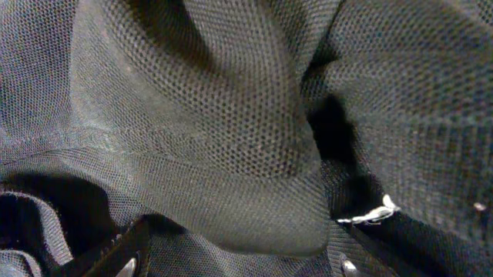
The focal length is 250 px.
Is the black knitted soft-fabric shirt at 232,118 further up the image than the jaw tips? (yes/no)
Yes

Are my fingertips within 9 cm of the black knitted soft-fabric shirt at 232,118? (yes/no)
Yes

